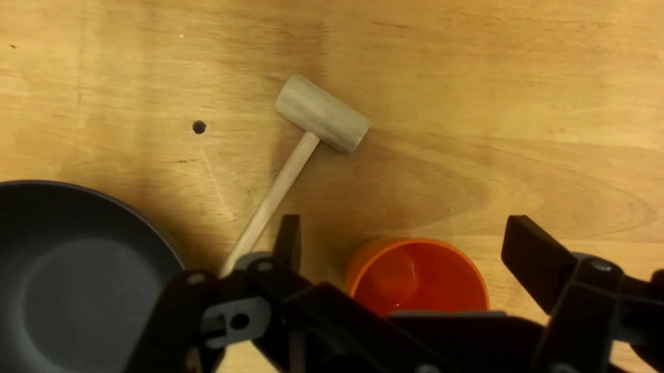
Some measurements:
(1) What is the depth separation between the surface at [543, 241] and the surface at [321, 120], the farther of the two? A rough figure will do.
Solution: 0.12 m
